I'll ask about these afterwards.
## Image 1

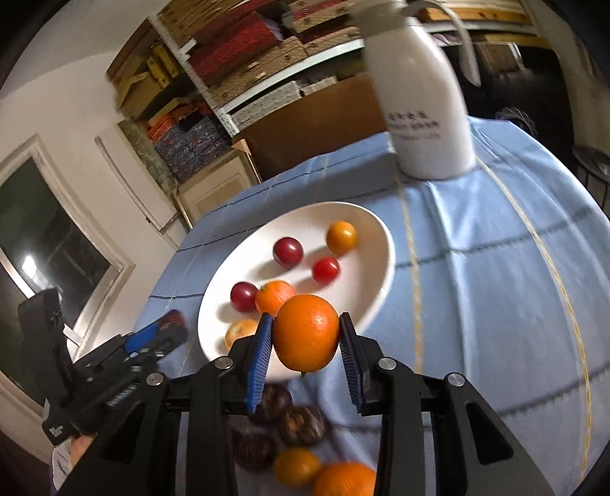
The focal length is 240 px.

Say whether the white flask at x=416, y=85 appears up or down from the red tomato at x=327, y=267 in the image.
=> Up
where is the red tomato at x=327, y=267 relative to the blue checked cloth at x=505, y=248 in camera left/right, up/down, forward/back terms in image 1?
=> 7.2 inches to the left, 0.8 inches down, 2.8 inches forward
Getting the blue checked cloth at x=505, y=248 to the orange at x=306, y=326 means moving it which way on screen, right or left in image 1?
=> Left
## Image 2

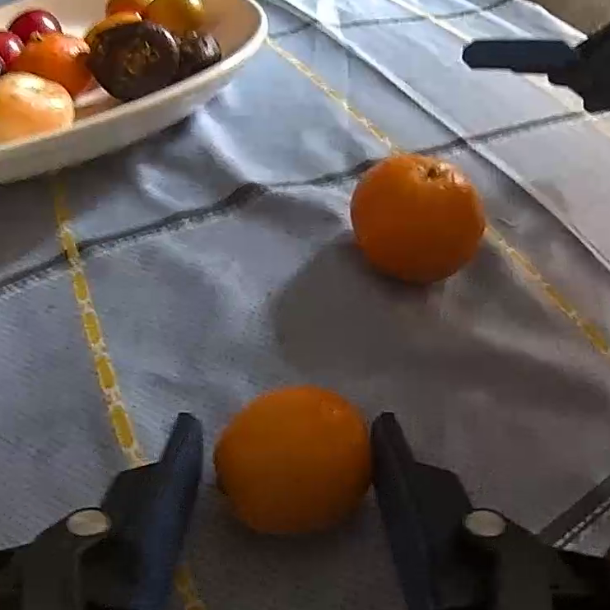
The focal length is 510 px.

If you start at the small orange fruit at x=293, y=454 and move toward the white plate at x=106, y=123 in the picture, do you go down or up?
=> Up
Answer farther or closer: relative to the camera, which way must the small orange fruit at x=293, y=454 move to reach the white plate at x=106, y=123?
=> Farther
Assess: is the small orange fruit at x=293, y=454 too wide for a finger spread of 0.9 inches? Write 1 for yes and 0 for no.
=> 1
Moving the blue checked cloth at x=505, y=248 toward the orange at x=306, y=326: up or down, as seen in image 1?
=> Down
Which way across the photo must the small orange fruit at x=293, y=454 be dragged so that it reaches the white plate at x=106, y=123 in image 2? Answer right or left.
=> Left
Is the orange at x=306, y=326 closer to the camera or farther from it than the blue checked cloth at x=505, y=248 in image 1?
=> Closer
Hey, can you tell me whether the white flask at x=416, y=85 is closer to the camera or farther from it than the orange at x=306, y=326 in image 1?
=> Farther
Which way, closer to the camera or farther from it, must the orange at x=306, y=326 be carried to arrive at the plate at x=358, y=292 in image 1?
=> Farther
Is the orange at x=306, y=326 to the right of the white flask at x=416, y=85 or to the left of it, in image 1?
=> Left
